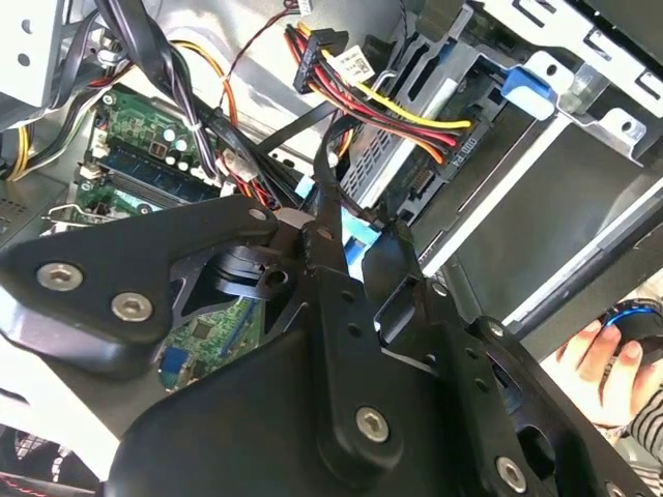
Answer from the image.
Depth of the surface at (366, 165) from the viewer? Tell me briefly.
186 millimeters, roughly.
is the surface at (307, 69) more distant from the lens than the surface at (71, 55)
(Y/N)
N
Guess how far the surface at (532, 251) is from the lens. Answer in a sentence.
It's roughly 212 millimeters from the lens.
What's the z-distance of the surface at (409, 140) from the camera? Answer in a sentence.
It's roughly 152 millimeters from the lens.
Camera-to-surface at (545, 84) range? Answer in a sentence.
It's 130 millimeters away.
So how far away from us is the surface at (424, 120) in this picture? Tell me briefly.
Estimated at 142 millimeters.
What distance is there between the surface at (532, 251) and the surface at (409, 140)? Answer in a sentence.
My estimate is 105 millimeters.
